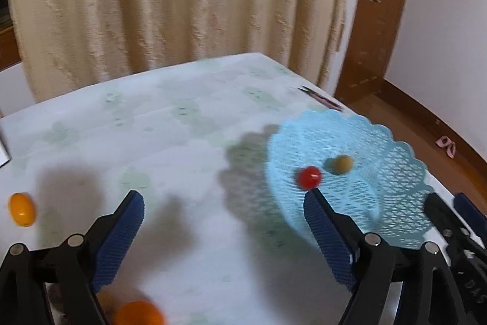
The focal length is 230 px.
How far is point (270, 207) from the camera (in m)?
0.24
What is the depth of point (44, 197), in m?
0.22
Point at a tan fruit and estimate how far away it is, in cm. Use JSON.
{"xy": [341, 163], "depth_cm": 27.1}
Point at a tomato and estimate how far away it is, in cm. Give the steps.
Location: (308, 176)
Endpoints: (297, 184), (321, 172)
Size in the image = √((321 − 297)² + (184 − 172)²) = 27 px
Real size ≈ 3.0 cm
Distance = focal length × real size ÷ size in the image = 230 × 3.0 ÷ 27 = 25.6 cm
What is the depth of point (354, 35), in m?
1.28
